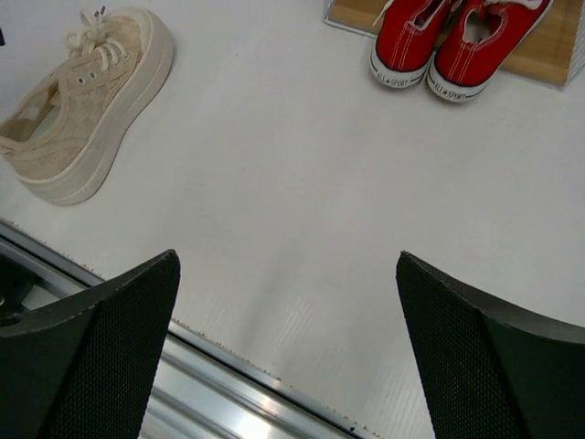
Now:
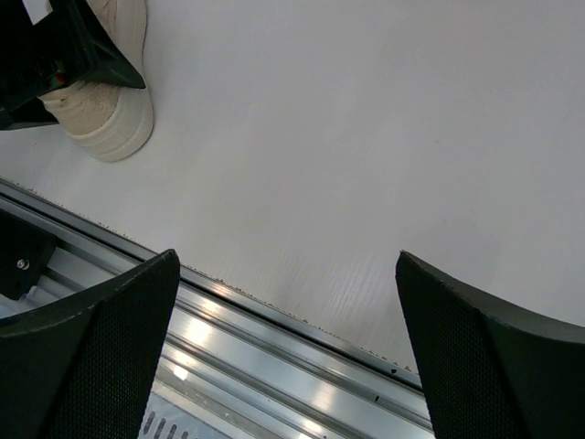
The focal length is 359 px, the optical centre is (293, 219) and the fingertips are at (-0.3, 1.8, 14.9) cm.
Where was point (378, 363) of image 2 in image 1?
[339, 420]
